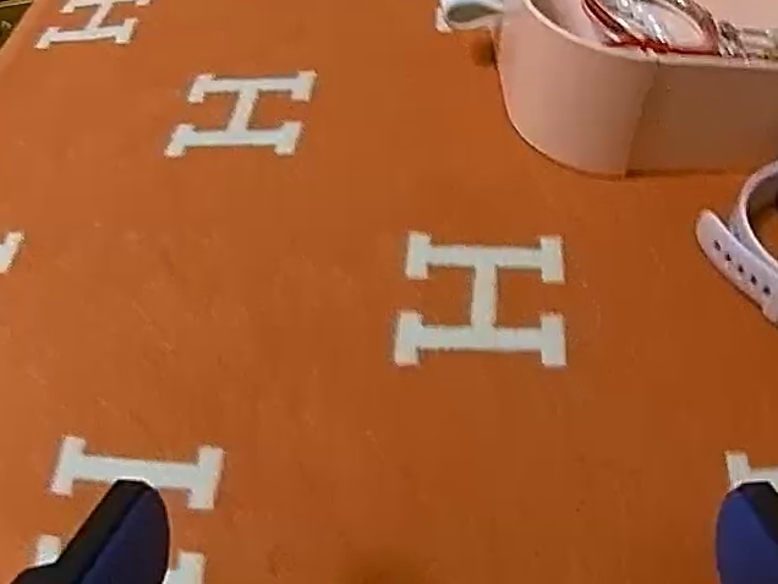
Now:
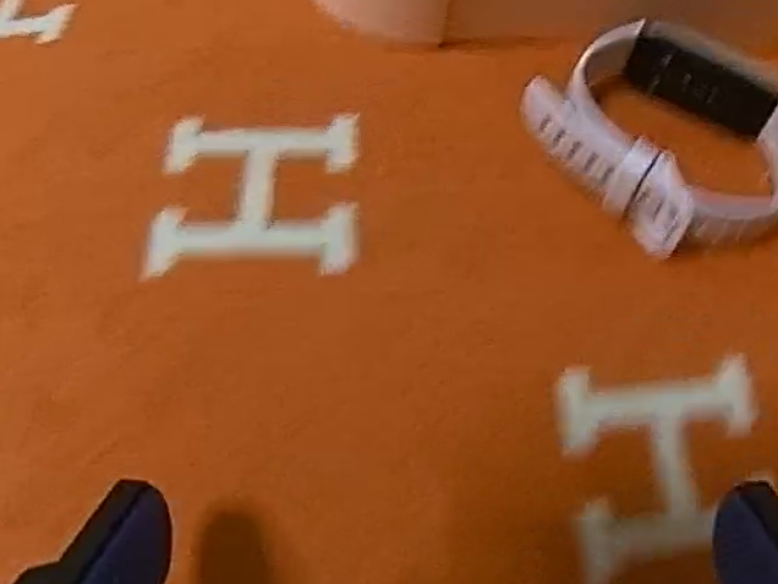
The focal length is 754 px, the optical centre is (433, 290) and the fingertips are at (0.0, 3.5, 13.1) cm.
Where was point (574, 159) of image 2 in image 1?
[739, 276]
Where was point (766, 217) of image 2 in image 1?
out of view
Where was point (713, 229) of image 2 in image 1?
out of view
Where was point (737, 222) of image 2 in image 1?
out of view
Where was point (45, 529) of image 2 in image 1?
[309, 574]
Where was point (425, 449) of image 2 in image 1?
[626, 512]
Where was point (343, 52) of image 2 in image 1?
[544, 178]
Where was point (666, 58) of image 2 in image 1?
out of view
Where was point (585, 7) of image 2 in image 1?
[745, 144]
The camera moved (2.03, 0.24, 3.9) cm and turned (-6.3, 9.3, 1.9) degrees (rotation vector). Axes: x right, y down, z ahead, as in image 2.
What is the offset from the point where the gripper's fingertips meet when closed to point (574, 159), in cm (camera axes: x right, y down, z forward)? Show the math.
In image 1: (739, 276)
Lens distortion: too large to triangulate
Depth by eye ≈ 18.0 cm
Right of the camera = (x − centre x) × depth ÷ focal length = (574 − 433) × 18.0 ÷ 754 = 3.4 cm
Down from the camera = (y − centre y) × depth ÷ focal length = (159 − 290) × 18.0 ÷ 754 = -3.1 cm
Offset = (right, down, depth) − fingertips = (3.4, -3.1, 18.0) − (0.0, 3.5, 13.1) = (3.4, -6.6, 4.9) cm
Between the fingers? no
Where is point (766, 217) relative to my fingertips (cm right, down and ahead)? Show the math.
In image 1: out of view, so can't triangulate
Depth by eye ≈ 17.1 cm
Right of the camera ≈ 8.1 cm
Down from the camera ≈ -1.8 cm
Offset = (right, down, depth) − fingertips = (8.1, -1.8, 17.1) − (0.0, 3.5, 13.1) = (8.1, -5.3, 4.0) cm
Between the fingers? no
